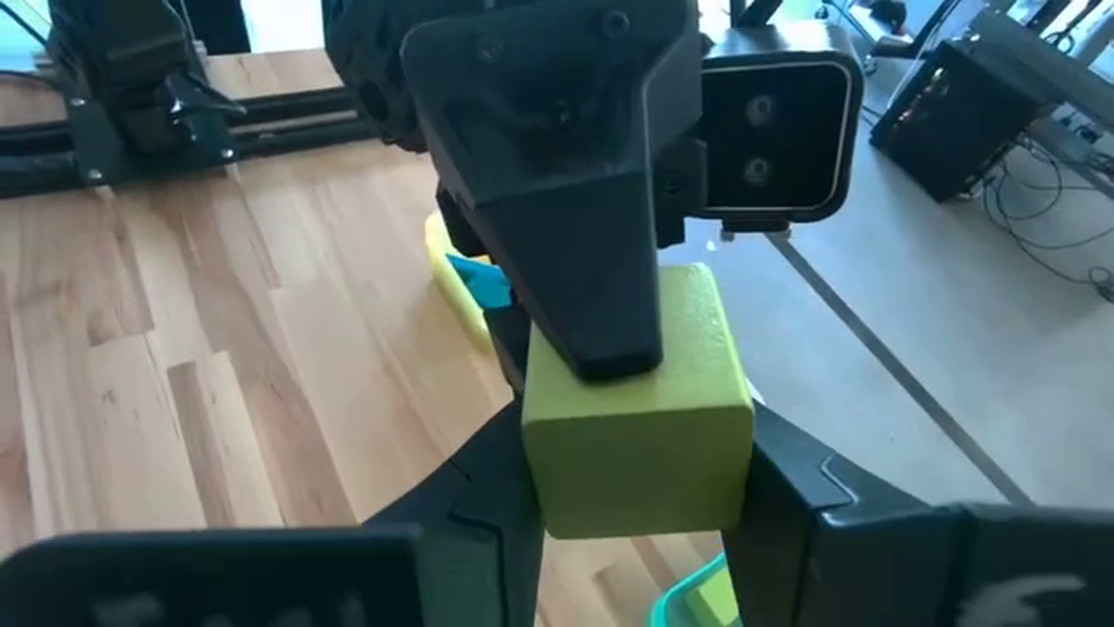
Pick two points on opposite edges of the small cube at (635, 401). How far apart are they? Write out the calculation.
Actual size ≈ 3.1 cm
Edge pixels: (523, 409), (748, 394)
Apparent size = √((748 - 523)² + (409 - 394)²) = 225 px
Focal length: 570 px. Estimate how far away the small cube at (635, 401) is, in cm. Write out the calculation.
Distance = focal length · actual size / apparent size = 570 · 3.1 / 225 = 7.9 cm
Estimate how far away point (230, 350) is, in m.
0.46
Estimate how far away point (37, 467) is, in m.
0.38
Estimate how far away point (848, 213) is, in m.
2.30
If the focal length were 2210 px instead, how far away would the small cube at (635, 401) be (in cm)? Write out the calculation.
Distance = focal length · actual size / apparent size = 2210 · 3.1 / 225 = 30.4 cm
